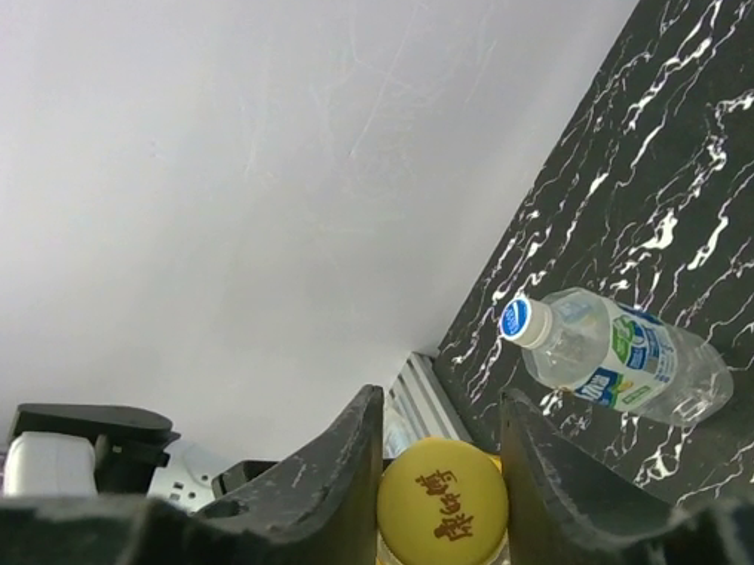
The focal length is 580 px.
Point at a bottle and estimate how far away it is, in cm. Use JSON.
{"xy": [594, 347], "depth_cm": 36.7}
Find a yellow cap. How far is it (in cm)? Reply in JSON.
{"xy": [443, 496], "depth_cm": 12.2}
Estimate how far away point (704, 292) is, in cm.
49.3
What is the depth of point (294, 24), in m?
0.60
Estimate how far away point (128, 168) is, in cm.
62.3
